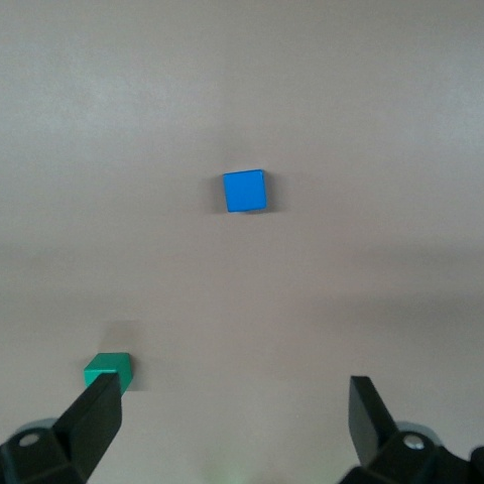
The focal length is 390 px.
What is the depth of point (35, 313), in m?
0.582
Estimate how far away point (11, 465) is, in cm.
9.8
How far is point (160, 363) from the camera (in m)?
0.598
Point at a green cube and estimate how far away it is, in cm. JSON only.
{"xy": [106, 362], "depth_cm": 57.0}
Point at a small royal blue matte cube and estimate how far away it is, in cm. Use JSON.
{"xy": [245, 191], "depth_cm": 49.3}
